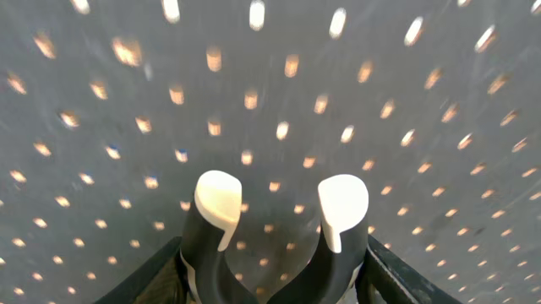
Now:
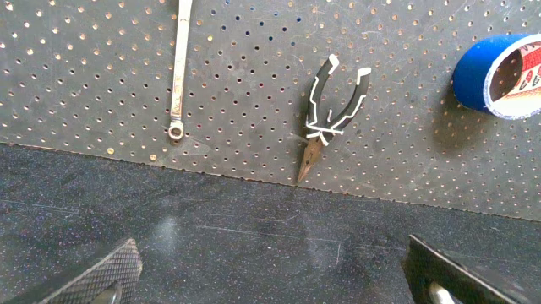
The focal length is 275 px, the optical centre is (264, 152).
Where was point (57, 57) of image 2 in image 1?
out of view
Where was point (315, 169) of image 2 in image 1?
out of view
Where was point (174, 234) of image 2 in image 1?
out of view
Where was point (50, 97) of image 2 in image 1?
out of view
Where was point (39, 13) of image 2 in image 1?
out of view
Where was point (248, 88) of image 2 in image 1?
out of view
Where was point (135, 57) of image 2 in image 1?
out of view
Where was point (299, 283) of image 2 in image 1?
out of view
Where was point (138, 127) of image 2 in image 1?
out of view
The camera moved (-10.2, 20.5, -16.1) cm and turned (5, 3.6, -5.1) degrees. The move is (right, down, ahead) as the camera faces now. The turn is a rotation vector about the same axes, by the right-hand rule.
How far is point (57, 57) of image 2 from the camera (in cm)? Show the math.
Match in image 1: out of view, so can't triangulate
Depth by eye ≈ 29.4 cm
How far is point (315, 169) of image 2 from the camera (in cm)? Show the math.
Match in image 1: out of view, so can't triangulate
Depth by eye ≈ 38.1 cm
